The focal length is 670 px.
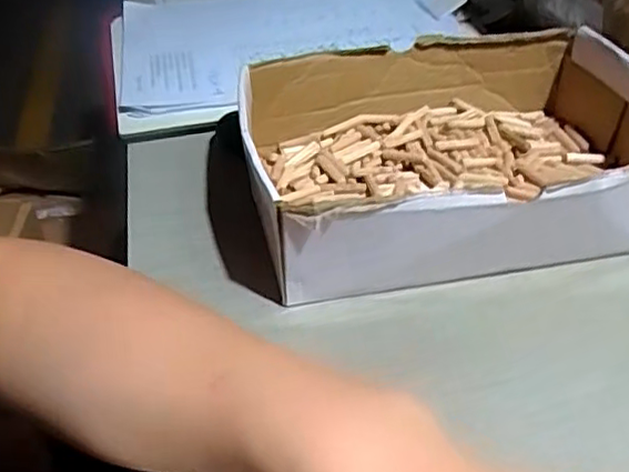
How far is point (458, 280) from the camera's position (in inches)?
14.20

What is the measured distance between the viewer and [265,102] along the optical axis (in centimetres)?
43.6

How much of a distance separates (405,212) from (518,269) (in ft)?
0.296

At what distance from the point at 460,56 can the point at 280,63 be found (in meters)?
0.120

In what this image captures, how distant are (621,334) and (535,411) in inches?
2.81

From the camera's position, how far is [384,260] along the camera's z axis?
1.097 ft

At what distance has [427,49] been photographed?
441mm

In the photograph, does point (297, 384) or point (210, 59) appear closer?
point (297, 384)

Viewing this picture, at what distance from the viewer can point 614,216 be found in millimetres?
345

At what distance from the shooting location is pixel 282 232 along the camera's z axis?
1.038 ft

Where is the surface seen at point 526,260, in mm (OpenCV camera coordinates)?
(112, 13, 362)

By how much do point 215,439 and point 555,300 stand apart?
20.0cm

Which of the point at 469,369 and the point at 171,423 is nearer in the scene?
the point at 171,423

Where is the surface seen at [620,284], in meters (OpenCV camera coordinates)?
(0.160, 0.026, 0.360)

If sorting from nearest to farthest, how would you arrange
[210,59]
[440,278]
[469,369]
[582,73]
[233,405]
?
1. [233,405]
2. [469,369]
3. [440,278]
4. [582,73]
5. [210,59]

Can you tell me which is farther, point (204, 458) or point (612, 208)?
point (612, 208)

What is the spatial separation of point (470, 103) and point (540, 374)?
0.733ft

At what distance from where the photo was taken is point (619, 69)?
41.1cm

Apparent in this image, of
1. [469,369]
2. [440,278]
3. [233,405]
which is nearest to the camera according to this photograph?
[233,405]

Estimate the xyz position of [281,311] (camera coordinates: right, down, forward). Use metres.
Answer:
(-0.018, 0.040, 0.348)

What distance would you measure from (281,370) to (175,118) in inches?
11.51

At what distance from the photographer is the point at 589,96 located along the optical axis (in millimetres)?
450

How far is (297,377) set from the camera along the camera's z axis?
25.0 centimetres
